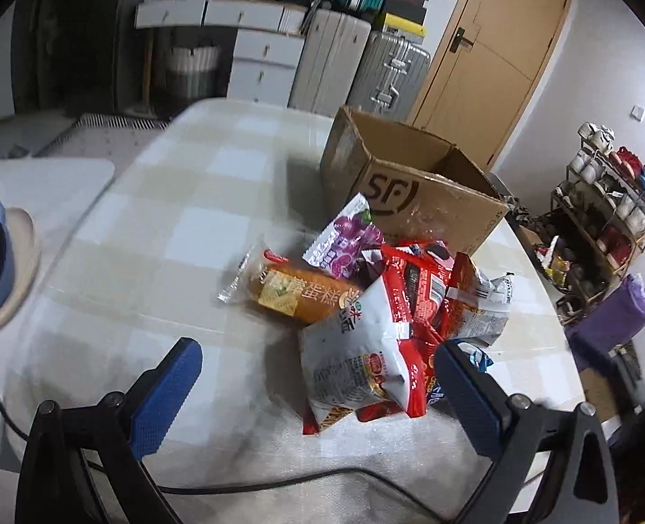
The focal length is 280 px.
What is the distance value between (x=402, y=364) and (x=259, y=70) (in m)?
1.809

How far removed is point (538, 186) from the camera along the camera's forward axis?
1.725 m

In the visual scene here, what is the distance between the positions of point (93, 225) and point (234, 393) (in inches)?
9.04

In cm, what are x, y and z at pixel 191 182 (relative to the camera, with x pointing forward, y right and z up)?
(30.5, -16.1, 9.8)

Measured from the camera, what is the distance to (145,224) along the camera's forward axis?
0.241m

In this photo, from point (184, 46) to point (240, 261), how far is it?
76.33 inches

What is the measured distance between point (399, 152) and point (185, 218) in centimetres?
30.2

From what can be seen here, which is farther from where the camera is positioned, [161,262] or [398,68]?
[398,68]

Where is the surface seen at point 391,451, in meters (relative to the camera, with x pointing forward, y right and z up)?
(0.162, 0.050, -0.136)

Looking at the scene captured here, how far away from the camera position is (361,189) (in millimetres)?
243

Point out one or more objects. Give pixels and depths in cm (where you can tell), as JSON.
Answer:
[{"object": "white bag", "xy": [352, 357], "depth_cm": 13.3}, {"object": "purple grape packet", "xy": [348, 239], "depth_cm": 20.9}, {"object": "orange cake packet", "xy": [298, 289], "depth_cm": 19.6}, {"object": "black cable", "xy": [280, 484]}, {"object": "open cardboard box", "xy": [416, 189], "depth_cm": 24.4}, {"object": "wooden door", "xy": [488, 54], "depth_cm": 149.7}]

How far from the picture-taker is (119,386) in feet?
0.451

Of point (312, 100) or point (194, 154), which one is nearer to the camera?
point (194, 154)

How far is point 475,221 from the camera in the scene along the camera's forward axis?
0.909 feet

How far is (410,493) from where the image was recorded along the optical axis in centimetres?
13.9

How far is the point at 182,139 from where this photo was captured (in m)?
0.380

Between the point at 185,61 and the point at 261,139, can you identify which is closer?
the point at 261,139

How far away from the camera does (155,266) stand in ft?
0.694
